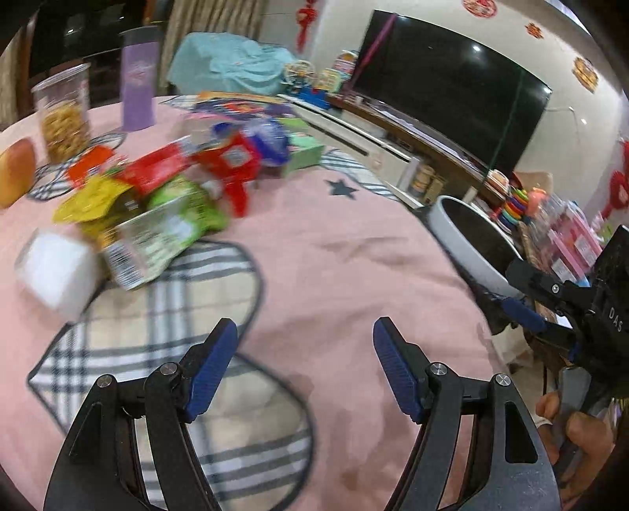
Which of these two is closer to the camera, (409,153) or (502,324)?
(502,324)

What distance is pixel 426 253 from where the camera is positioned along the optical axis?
0.25 meters

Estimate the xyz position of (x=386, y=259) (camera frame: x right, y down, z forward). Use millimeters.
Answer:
(82, 0, 227)

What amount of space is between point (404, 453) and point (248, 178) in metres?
0.24

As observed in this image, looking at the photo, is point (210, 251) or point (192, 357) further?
point (210, 251)

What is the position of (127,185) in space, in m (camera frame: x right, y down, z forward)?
(-0.137, -0.057, 0.148)

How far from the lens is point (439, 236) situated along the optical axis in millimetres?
269

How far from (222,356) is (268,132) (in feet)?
0.69

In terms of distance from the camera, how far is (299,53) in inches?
60.28

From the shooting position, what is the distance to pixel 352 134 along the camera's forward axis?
1328 mm

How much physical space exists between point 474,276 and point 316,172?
0.787 ft

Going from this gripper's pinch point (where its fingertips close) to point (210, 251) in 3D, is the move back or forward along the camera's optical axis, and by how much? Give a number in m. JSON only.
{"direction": "forward", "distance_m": 0.046}

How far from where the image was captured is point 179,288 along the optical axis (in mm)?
149

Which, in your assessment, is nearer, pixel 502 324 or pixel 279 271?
pixel 279 271

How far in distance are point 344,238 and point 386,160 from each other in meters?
1.24

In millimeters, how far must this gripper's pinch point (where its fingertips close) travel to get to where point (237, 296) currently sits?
53

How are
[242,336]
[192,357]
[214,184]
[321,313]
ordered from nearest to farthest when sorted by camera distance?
1. [192,357]
2. [242,336]
3. [321,313]
4. [214,184]

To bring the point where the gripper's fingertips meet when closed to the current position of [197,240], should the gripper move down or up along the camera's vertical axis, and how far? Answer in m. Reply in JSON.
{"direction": "up", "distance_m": 0.049}

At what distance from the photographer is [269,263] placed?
0.615 feet

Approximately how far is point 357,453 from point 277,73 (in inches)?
80.20

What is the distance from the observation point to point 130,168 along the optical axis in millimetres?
150

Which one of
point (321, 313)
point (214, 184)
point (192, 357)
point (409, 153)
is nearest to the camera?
point (192, 357)

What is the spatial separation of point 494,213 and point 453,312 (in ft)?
3.81

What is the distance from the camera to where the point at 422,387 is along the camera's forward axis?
0.06 m

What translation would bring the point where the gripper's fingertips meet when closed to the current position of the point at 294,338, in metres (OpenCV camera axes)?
(-0.005, 0.016, 0.019)

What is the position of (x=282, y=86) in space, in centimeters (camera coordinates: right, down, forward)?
(-15.9, -134.0, 153.5)

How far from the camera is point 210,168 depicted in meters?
0.19
